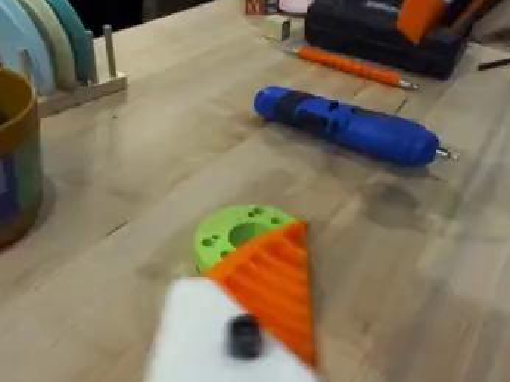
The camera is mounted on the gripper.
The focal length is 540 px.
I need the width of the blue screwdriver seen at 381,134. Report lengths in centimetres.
Around 4.4 centimetres across.
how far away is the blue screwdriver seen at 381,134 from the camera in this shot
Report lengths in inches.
Close to 21.3 inches.
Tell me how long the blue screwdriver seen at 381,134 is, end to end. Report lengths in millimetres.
About 231 millimetres.
